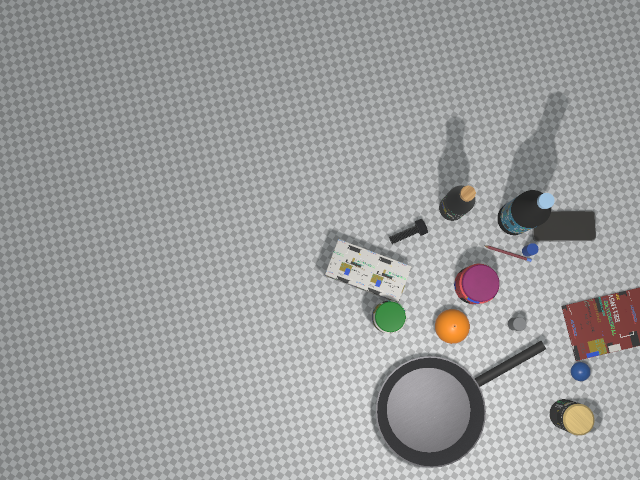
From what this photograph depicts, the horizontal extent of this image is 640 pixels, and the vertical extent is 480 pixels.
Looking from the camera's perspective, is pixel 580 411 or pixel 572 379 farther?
pixel 572 379

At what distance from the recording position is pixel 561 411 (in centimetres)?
188.5

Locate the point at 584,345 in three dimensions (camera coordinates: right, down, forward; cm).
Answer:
(59.0, 23.6, 198.2)

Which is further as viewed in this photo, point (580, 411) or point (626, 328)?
point (626, 328)

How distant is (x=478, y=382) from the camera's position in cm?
194.1

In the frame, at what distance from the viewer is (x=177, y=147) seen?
2.04m

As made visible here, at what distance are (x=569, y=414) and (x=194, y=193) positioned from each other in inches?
37.49

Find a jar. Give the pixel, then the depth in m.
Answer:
(388,317), 1.894 m

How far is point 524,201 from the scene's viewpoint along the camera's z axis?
1.81 m

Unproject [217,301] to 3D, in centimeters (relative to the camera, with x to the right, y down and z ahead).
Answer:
(-23.2, 13.9, 200.7)

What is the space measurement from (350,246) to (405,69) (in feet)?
1.44

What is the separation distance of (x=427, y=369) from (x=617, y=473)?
0.48 m

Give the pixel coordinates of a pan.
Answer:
(436, 408)

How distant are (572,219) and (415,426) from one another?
1.922ft

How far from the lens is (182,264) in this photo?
2.02m

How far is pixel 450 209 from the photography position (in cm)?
189.4

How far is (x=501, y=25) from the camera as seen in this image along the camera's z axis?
2062mm

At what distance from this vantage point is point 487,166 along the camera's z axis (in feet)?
6.67
